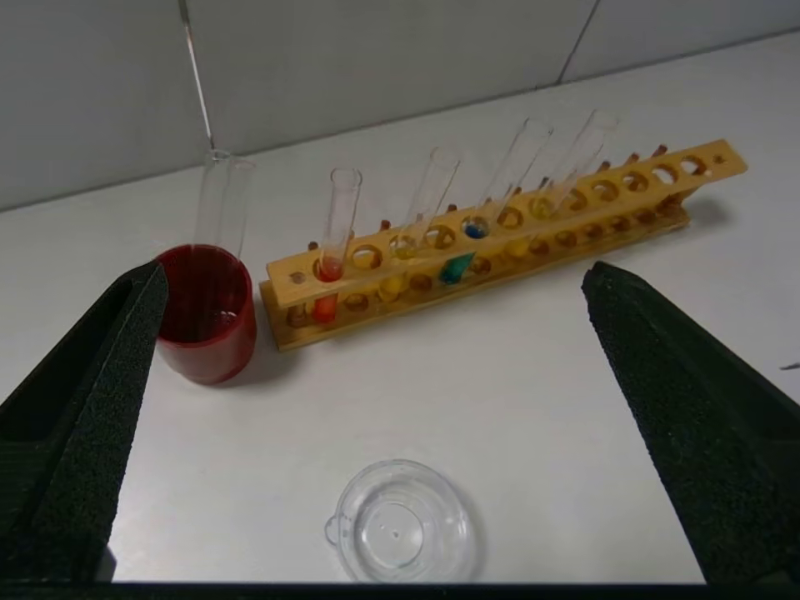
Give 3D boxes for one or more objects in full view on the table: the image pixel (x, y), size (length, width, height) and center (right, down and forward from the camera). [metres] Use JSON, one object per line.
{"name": "wooden test tube rack", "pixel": [607, 209], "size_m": [0.431, 0.063, 0.092], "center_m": [0.093, -0.059, 0.479]}

